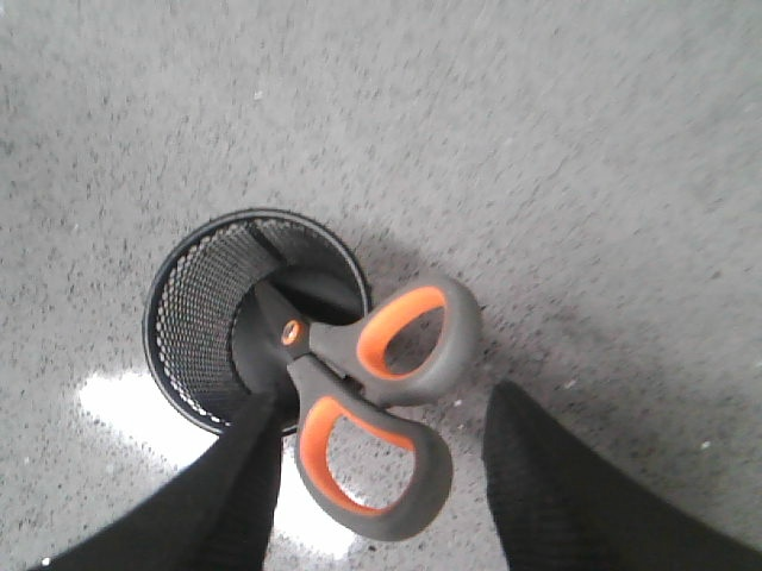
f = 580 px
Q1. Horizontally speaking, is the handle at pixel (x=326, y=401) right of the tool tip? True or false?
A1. false

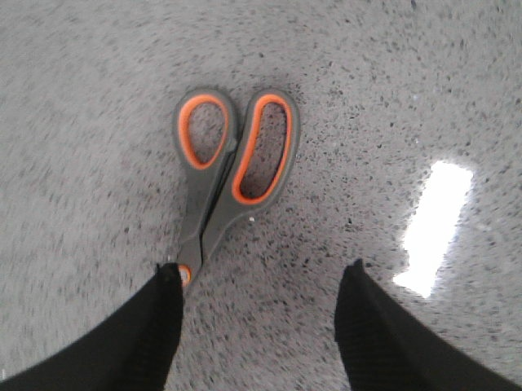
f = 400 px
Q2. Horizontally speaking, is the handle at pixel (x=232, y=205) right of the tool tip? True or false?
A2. false

